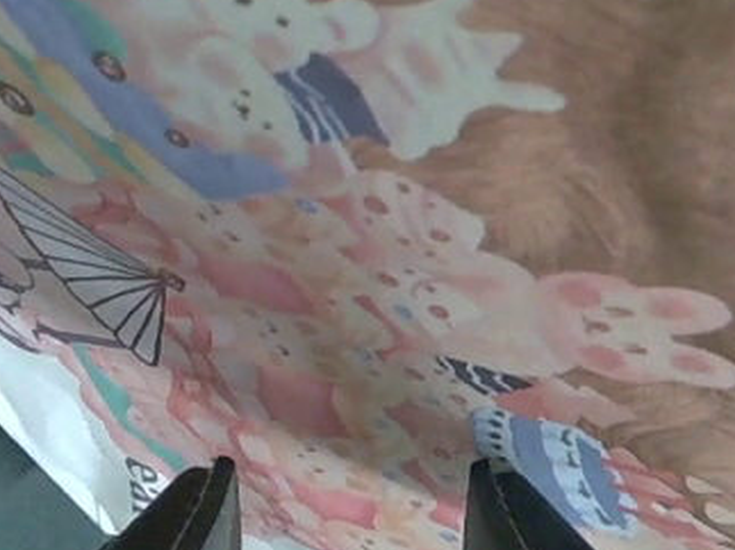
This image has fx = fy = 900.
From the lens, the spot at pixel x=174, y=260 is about 10.0 centimetres away.
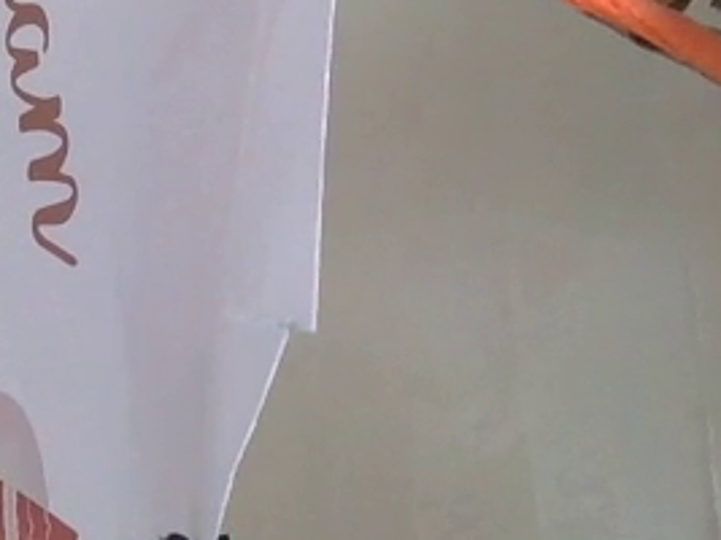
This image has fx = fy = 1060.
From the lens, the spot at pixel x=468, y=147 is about 36.2 centimetres away.
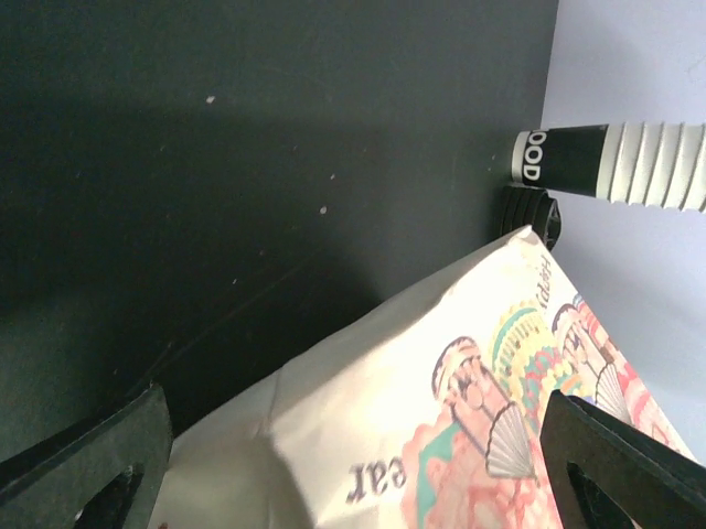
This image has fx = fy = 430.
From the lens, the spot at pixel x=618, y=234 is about 62.0 centimetres away.
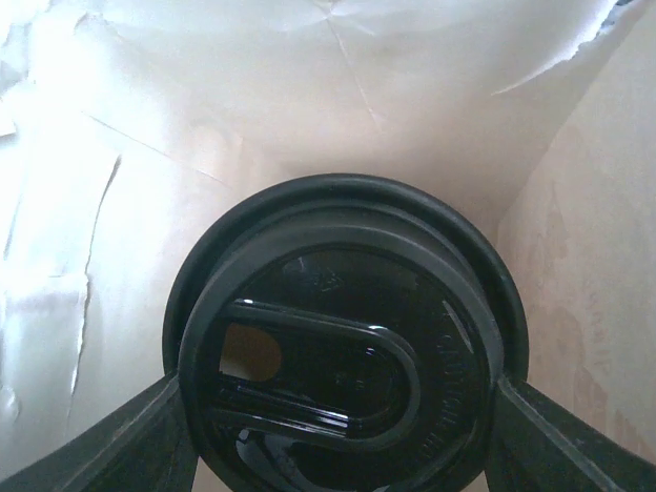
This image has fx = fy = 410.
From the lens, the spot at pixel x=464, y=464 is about 8.4 centimetres away.
